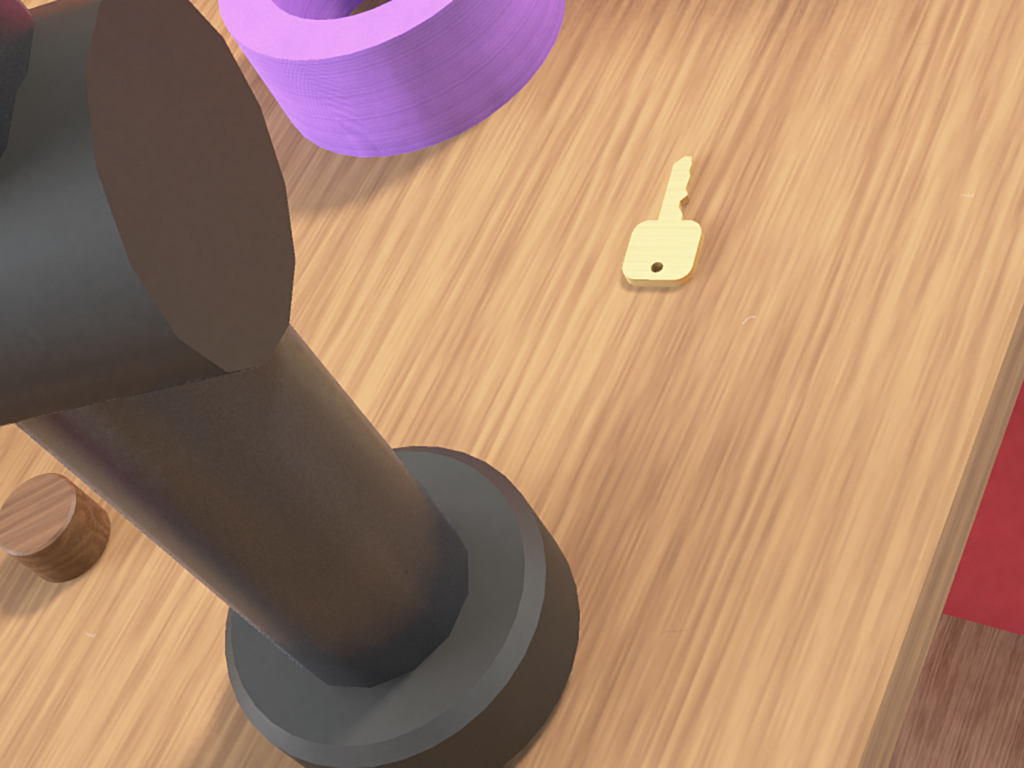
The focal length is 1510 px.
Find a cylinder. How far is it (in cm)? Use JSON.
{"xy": [53, 528], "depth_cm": 45.0}
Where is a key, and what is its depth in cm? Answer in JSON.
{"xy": [666, 239], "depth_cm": 45.0}
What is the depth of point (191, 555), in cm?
31.3
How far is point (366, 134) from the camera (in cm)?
51.0
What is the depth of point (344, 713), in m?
0.364
